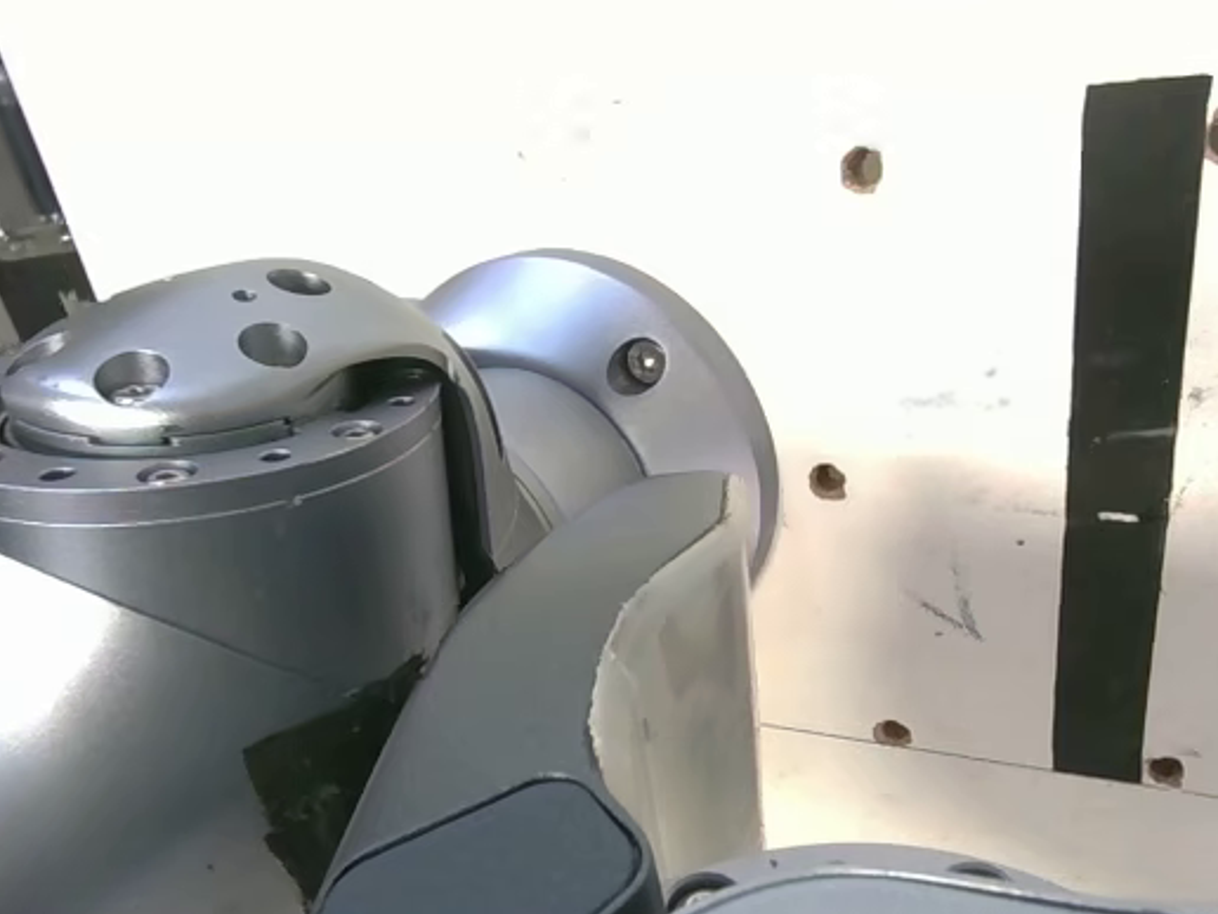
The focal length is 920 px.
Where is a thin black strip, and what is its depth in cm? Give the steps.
Location: (1134, 426)
Endpoints: (1113, 777), (1148, 79)
Apparent size = sqrt((1148 - 1113)^2 + (777 - 79)^2) = 699 px
Actual size ≈ 15.0 cm
Depth = focal length * actual size / apparent size = 920 * 15.0 / 699 = 19.7 cm
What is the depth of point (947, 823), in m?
0.247
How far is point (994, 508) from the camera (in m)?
0.202
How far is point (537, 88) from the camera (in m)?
0.197
